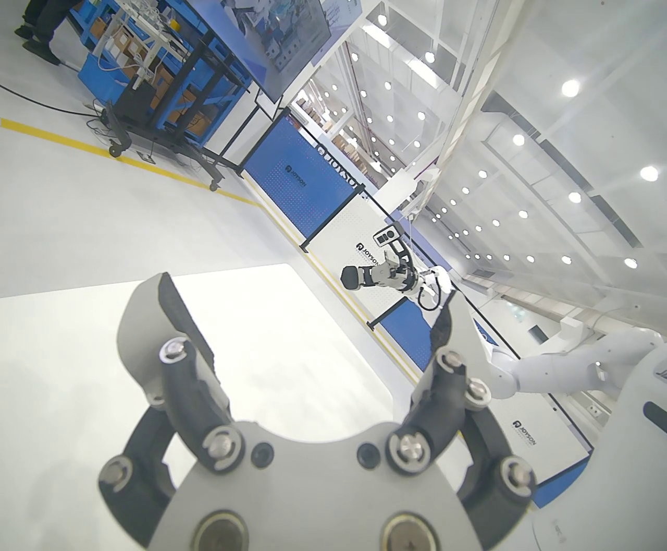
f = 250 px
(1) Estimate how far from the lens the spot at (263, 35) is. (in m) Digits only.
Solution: 1.82
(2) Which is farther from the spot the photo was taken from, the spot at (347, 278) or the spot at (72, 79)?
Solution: spot at (72, 79)
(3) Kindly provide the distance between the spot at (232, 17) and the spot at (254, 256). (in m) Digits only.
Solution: 1.71
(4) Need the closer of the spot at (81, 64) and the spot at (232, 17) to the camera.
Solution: spot at (232, 17)
